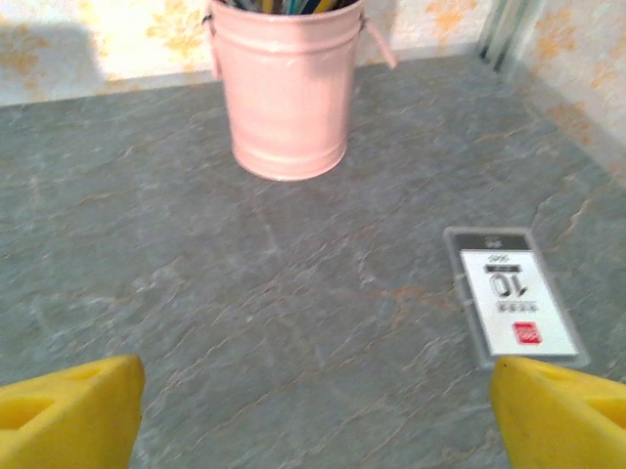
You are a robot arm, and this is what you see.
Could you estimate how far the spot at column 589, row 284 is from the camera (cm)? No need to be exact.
23
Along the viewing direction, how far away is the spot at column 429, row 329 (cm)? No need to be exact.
21
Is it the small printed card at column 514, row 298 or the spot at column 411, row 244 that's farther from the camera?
spot at column 411, row 244
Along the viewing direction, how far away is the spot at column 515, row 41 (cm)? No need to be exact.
43
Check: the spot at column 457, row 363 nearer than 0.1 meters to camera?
no
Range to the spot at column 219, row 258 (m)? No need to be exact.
0.24
